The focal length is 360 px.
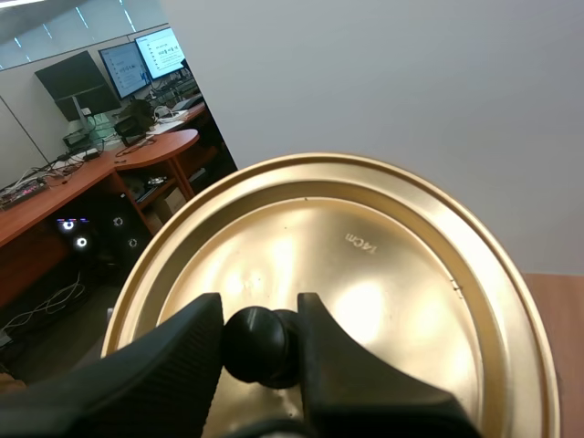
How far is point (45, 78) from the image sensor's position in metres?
2.546

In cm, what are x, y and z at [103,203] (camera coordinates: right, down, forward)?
(-118.0, -8.6, 213.7)

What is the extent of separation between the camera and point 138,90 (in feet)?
10.122

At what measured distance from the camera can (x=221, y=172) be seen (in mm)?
3640

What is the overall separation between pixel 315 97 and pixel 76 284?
106.81 inches

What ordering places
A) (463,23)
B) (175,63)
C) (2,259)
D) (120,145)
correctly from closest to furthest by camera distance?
1. (463,23)
2. (2,259)
3. (120,145)
4. (175,63)

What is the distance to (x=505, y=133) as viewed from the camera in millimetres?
453

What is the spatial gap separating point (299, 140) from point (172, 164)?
2.297m

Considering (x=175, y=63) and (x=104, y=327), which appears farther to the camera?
(x=175, y=63)

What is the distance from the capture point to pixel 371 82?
0.473m

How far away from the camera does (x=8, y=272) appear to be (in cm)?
211.2

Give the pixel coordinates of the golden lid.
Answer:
(374,273)

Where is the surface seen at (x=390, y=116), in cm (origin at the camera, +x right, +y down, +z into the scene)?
(12.8, -14.2, 49.5)

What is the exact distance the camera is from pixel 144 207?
244.6 cm

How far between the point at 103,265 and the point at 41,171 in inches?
30.90

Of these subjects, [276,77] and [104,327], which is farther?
[104,327]

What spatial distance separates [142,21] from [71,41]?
0.789m

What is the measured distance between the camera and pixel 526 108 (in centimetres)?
42.6
